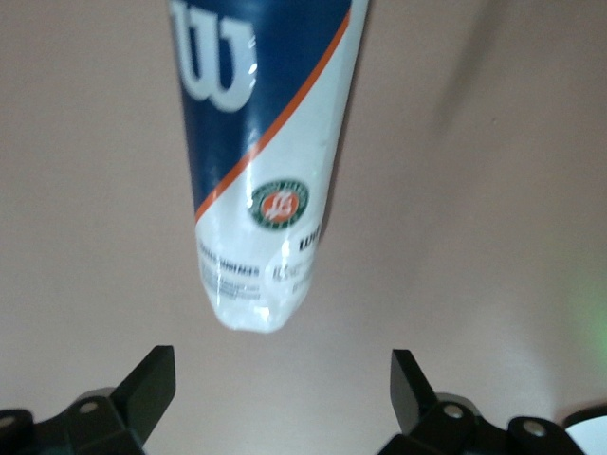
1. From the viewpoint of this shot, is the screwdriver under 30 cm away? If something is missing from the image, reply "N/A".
N/A
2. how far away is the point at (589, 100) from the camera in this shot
19.0 cm
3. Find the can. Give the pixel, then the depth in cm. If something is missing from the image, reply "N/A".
(266, 161), 14.3 cm
